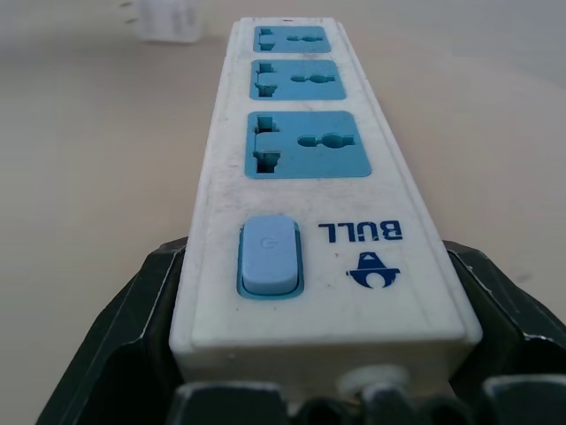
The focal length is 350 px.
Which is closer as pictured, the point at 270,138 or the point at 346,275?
the point at 346,275

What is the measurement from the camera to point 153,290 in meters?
0.065

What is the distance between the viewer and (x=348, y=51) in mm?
143

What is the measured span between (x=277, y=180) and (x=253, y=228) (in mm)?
18

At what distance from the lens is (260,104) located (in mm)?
110

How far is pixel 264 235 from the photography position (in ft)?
0.225

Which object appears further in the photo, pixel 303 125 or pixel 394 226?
pixel 303 125

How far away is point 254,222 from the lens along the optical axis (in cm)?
7.1

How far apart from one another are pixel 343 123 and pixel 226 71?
2.04 inches

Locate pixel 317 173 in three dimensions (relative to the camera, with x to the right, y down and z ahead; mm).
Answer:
(9, -10, 85)

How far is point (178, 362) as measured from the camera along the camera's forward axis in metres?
0.059

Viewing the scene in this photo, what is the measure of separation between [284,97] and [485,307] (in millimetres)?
82

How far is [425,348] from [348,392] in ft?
0.053

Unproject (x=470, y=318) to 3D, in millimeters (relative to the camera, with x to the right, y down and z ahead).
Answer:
(34, 19, 61)

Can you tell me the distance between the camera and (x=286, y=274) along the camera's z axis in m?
0.063

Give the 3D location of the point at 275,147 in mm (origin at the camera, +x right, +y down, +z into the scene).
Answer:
(-1, -17, 93)

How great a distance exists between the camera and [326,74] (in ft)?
0.414

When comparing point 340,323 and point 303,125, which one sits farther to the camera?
point 303,125

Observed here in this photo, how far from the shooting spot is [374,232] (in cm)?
7.2

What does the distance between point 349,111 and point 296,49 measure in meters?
0.049

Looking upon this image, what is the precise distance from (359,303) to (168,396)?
0.124ft
